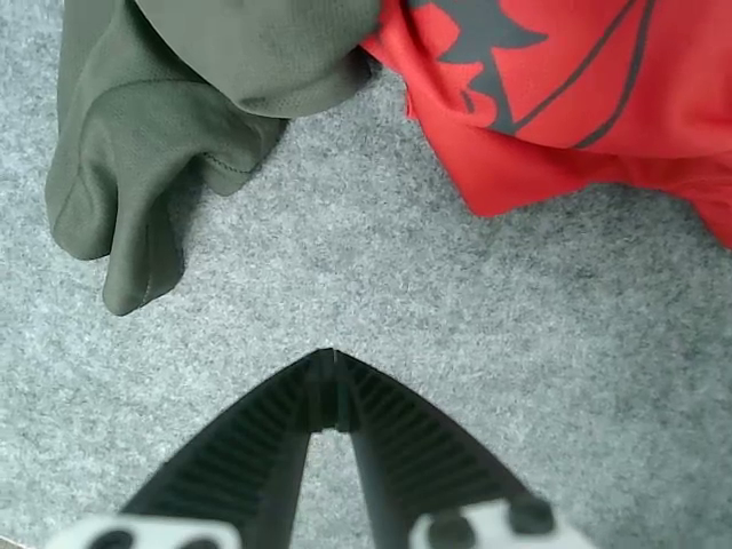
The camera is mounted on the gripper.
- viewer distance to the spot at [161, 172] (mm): 177
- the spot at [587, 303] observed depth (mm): 223
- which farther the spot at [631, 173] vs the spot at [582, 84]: spot at [631, 173]
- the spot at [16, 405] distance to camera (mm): 246
